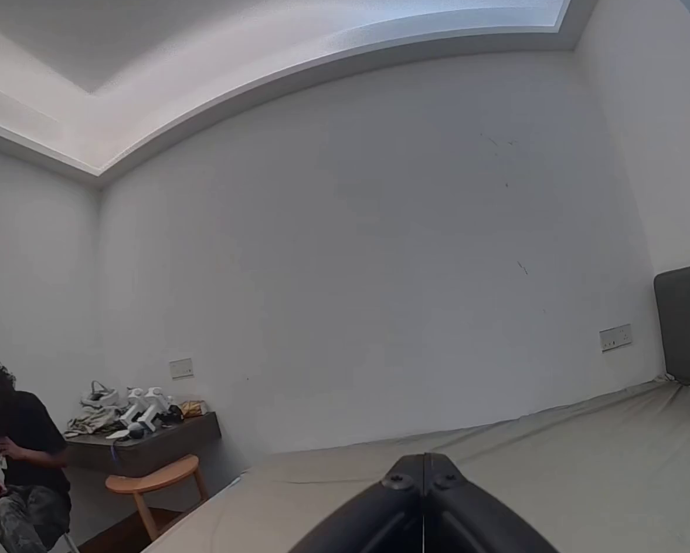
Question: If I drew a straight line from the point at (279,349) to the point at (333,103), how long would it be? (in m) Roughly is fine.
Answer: Around 1.3 m, point to point.

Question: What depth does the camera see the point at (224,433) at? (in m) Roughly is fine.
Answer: About 1.6 m.

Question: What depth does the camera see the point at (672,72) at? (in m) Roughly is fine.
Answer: 0.7 m, roughly.

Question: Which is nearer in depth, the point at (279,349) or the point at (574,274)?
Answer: Going with the point at (574,274).

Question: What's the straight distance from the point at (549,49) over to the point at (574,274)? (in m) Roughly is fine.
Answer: 1.3 m

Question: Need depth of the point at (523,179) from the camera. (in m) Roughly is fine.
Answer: About 1.3 m from the camera.

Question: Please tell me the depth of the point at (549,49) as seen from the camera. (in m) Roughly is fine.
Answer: It's roughly 1.4 m from the lens.

